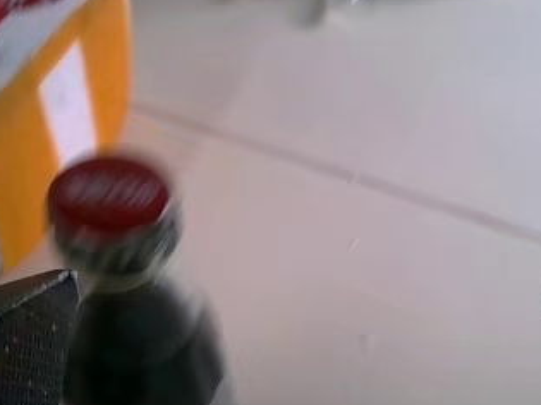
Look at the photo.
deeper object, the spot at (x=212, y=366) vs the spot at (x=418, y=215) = The spot at (x=418, y=215)
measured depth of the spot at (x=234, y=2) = 49.4 centimetres
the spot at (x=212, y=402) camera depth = 17.3 centimetres
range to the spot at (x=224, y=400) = 18.0 centimetres
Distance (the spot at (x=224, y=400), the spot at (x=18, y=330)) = 11.2 centimetres
